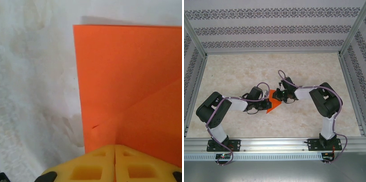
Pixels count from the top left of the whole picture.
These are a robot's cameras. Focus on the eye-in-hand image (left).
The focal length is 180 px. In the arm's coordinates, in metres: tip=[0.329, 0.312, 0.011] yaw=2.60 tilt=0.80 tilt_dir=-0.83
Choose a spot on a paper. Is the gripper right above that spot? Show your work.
Paper: at (160, 94)
Going straight down, the gripper lands at: (117, 152)
Offset right in the image ≈ 0.024 m
Offset up in the image ≈ 0.038 m
Image right, in the arm's axes = (cos(yaw), sin(yaw)) = (cos(2.60), sin(2.60)) = (-0.857, 0.516)
Image up, in the arm's axes = (-sin(yaw), cos(yaw)) = (-0.516, -0.857)
Move = offset right × image right + offset up × image up = 0.024 × (-0.857, 0.516) + 0.038 × (-0.516, -0.857) = (-0.040, -0.020) m
Target = tip + move = (0.329, 0.312) + (-0.040, -0.020) = (0.289, 0.292) m
Length of the move = √((-0.040)² + (-0.020)²) = 0.045 m
Lined up (within 0.02 m)? 0.045 ≥ 0.02, so no
